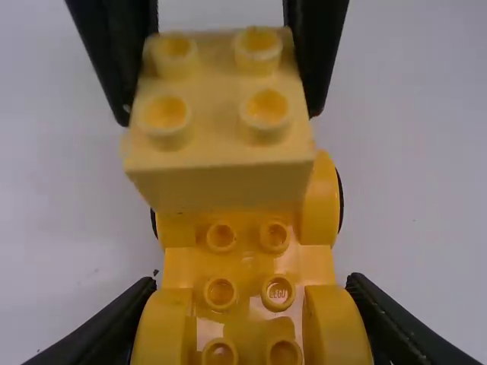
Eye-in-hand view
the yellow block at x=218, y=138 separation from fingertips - 5.9 cm
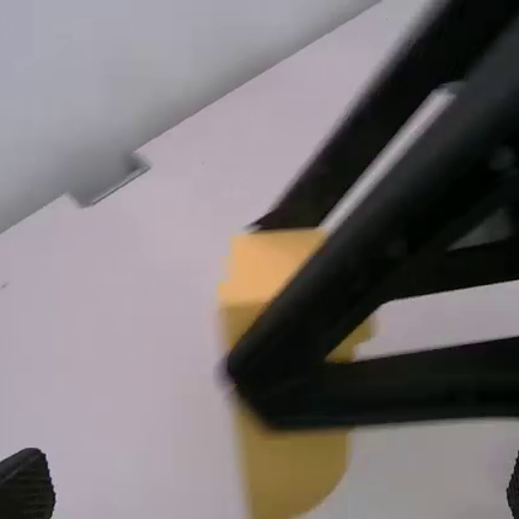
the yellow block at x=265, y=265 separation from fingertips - 4.2 cm
